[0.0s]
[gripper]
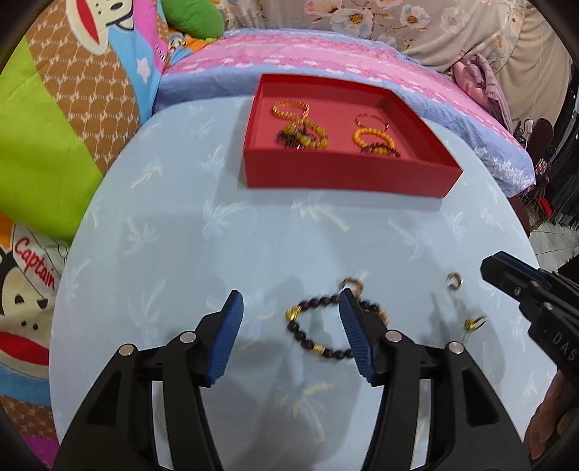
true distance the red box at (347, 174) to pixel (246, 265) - 12 cm
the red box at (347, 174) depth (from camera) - 20 cm
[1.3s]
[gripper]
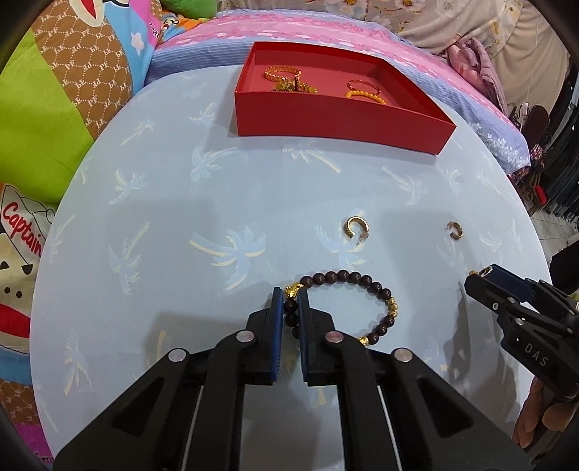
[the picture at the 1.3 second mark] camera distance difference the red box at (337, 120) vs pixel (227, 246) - 4 cm
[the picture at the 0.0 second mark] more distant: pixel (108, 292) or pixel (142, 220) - pixel (142, 220)
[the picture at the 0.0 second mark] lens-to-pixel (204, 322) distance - 9 cm
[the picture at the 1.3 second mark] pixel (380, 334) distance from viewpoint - 12 cm
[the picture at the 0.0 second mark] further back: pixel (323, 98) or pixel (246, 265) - pixel (323, 98)
